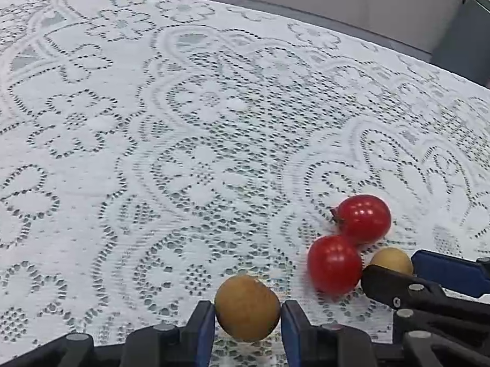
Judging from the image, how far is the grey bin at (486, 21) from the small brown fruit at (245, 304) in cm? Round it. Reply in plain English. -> A straight line from the grey bin at (486, 21) to the small brown fruit at (245, 304) would be 149 cm long.
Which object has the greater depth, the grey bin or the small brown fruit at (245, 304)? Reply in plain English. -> Depth comparison of the grey bin and the small brown fruit at (245, 304): the farther is the grey bin.
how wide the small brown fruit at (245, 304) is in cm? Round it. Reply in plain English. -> Edge to edge, the small brown fruit at (245, 304) spans 3 cm.
